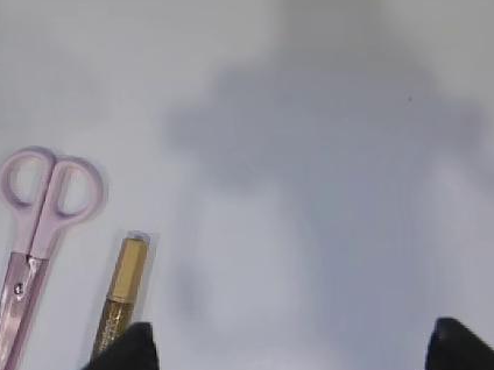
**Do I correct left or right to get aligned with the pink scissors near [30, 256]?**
left

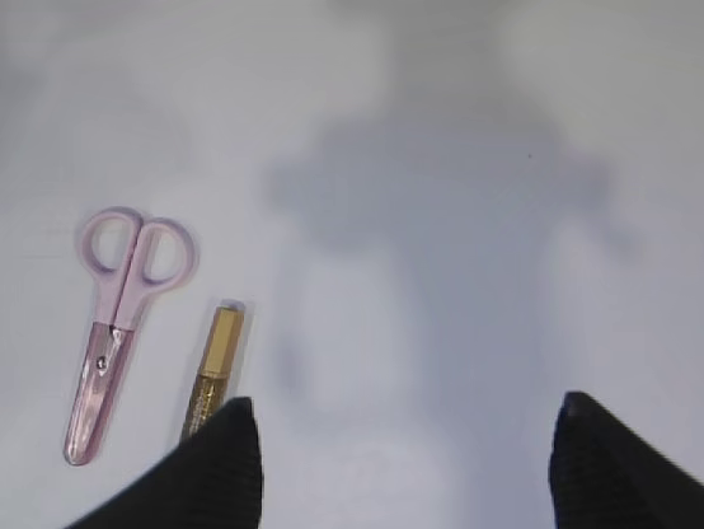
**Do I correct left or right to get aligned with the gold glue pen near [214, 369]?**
left

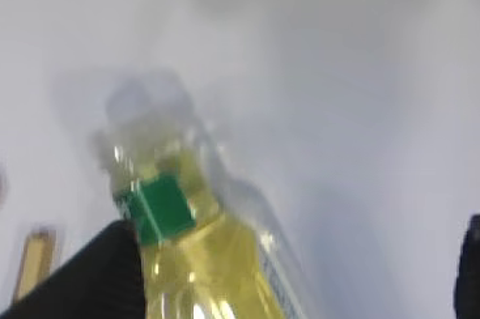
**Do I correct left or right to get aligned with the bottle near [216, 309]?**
left

